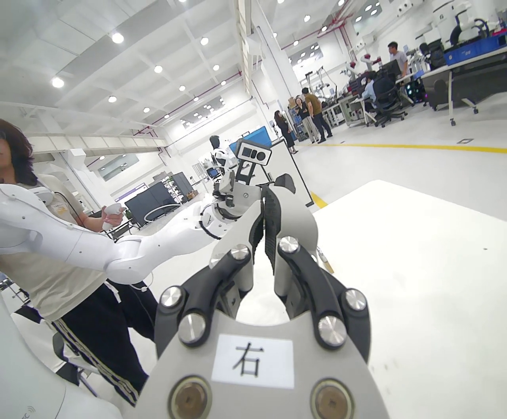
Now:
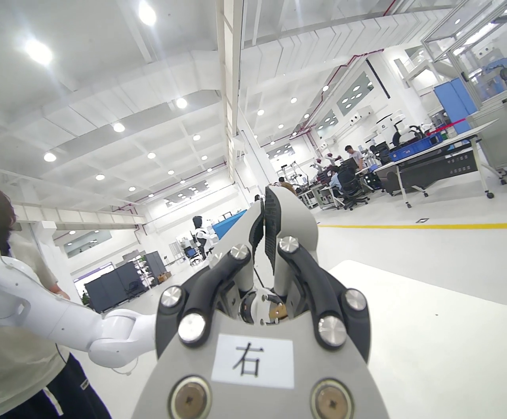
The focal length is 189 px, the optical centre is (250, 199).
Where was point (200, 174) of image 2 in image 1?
[213, 89]
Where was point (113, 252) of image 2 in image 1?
[144, 174]
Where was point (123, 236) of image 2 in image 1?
[149, 159]
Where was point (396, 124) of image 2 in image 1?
[458, 15]
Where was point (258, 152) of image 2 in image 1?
[279, 57]
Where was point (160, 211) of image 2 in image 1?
[179, 133]
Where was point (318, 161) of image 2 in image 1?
[352, 65]
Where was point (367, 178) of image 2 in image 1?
[409, 88]
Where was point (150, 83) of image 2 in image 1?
out of view
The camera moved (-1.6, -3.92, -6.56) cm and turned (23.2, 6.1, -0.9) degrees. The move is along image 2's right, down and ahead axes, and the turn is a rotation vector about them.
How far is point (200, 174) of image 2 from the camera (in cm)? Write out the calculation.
Same point in image 1: (213, 89)
Lens distortion: small
Corrected for the turn = (213, 89) rotated by (-23.2, -6.1, 0.9) degrees = (199, 174)
Disparity in x = 199 - 200 = -1 px, too small to triangulate
Estimated depth ≈ 660.1 cm
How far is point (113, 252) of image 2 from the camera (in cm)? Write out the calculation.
Same point in image 1: (144, 174)
Lens distortion: too large to triangulate
Estimated depth ≈ 567.7 cm
